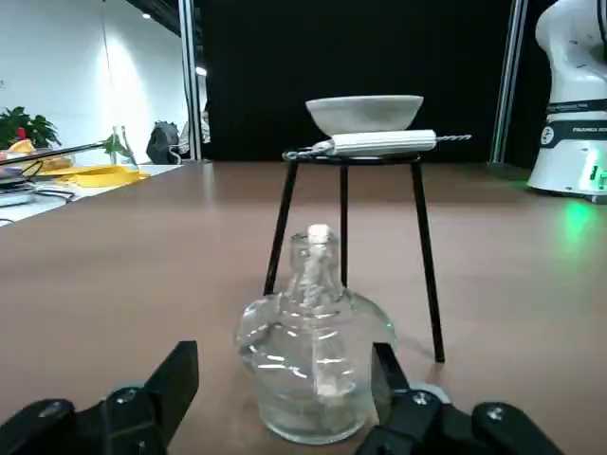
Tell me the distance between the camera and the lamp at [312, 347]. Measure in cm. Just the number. 15.2
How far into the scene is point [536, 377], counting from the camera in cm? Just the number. 21.5
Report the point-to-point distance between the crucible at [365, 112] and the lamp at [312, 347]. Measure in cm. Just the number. 11.9
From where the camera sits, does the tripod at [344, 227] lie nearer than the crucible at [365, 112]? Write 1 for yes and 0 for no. 0
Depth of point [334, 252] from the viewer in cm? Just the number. 16.9
